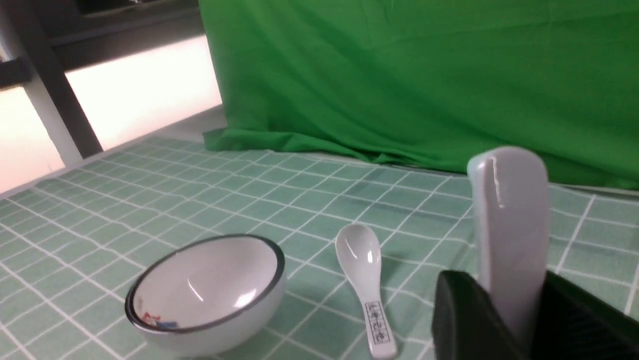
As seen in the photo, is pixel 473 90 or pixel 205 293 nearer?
pixel 205 293

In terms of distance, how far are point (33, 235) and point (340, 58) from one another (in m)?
0.441

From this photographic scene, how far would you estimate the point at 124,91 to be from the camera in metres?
1.472

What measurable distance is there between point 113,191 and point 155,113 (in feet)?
3.220

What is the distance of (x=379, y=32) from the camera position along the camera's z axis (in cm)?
52.1

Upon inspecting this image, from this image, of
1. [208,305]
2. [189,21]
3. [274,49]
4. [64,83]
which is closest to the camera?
[208,305]

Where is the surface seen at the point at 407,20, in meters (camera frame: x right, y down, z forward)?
(0.086, -0.183, 0.496)

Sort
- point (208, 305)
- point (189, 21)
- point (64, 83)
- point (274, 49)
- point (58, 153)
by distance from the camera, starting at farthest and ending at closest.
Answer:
point (189, 21) > point (58, 153) > point (64, 83) > point (274, 49) > point (208, 305)

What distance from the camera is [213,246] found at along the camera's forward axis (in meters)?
0.370

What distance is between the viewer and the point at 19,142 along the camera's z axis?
1.303m

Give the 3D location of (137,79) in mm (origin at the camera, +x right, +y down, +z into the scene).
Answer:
(-630, -358, 1499)

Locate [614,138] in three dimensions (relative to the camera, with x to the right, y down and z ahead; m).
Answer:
(0.265, -0.046, 0.421)

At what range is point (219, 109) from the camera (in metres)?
0.941

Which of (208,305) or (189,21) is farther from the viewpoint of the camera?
(189,21)

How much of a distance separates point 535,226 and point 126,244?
0.482 meters

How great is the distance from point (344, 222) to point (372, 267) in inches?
3.93

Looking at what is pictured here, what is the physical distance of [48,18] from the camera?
1.281m

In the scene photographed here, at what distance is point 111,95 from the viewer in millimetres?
1440

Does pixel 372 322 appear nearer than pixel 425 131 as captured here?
Yes

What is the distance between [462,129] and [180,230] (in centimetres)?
33.6

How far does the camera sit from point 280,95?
2.155 ft

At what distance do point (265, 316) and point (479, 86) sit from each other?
1.082 ft

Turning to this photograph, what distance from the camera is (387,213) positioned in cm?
46.4
